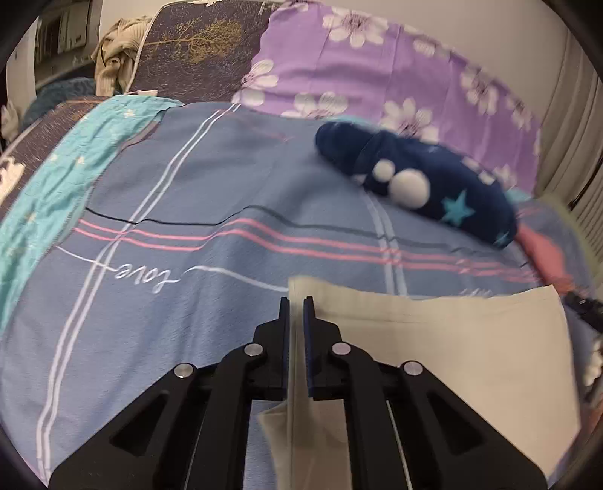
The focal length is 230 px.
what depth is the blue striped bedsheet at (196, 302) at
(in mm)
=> roughly 140 millimeters
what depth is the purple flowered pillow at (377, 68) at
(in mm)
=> roughly 593 millimeters
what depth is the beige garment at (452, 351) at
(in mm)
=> roughly 150 millimeters
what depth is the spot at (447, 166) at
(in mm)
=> roughly 269 millimeters
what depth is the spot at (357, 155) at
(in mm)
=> roughly 302 millimeters
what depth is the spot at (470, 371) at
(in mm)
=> roughly 139 millimeters
